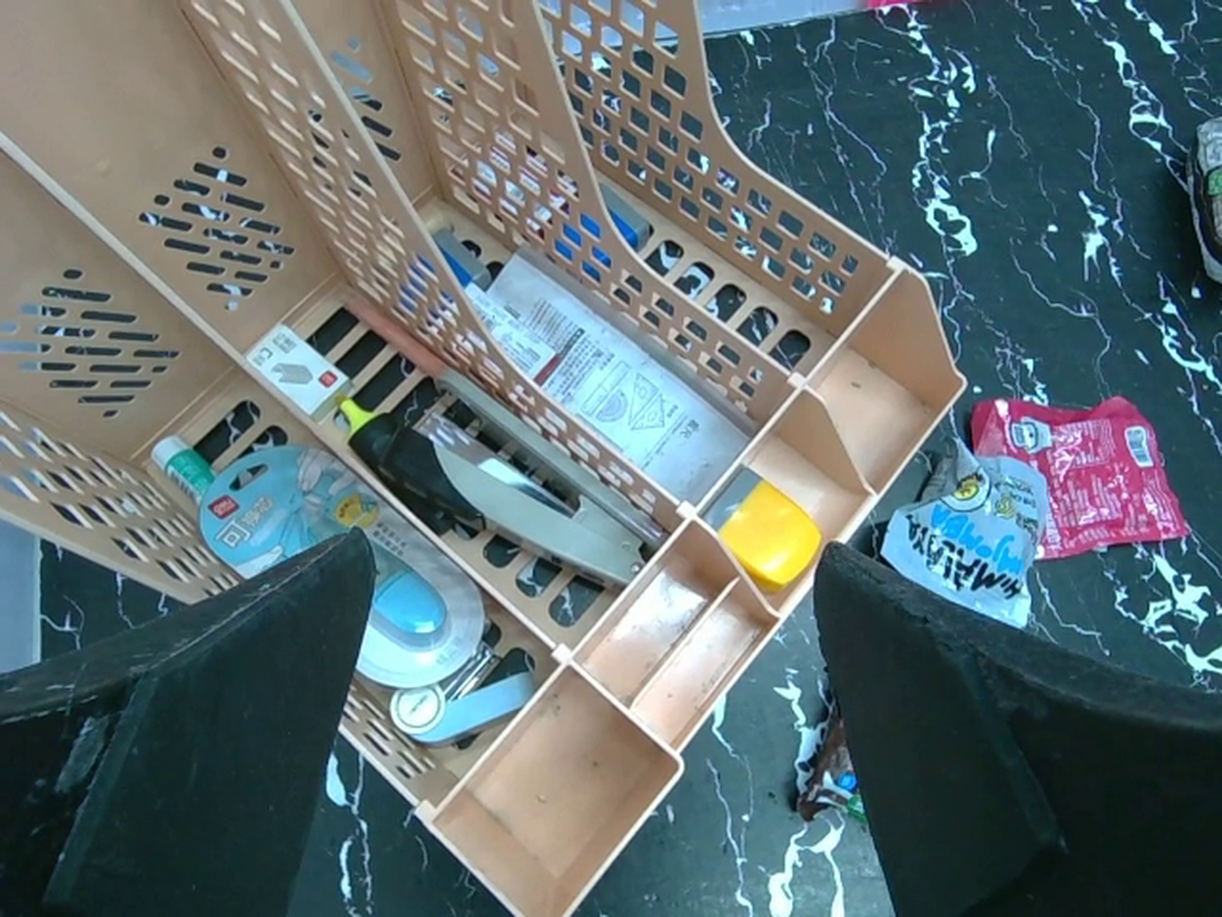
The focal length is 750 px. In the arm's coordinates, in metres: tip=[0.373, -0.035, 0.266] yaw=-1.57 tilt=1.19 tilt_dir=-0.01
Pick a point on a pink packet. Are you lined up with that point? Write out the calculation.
Pink packet: pixel (1096, 457)
Where the gripper would land if lowered vertically: (589, 640)
Gap right in the image ≈ 0.277 m
Gap up in the image ≈ 0.103 m
Image right, in the arm's axes = (cos(yaw), sin(yaw)) = (cos(-1.57), sin(-1.57)) = (0.001, -1.000)
Image up, in the arm's axes = (-sin(yaw), cos(yaw)) = (1.000, 0.001)
Move = gap right · image right + gap up · image up = 0.277 · (0.001, -1.000) + 0.103 · (1.000, 0.001) = (0.103, -0.277) m
Goal = tip + move = (0.373, -0.035) + (0.103, -0.277) = (0.476, -0.312) m
Distance to move = √(0.103² + (-0.277)²) = 0.296 m
Lined up (within 0.02 m)? 0.296 ≥ 0.02, so no
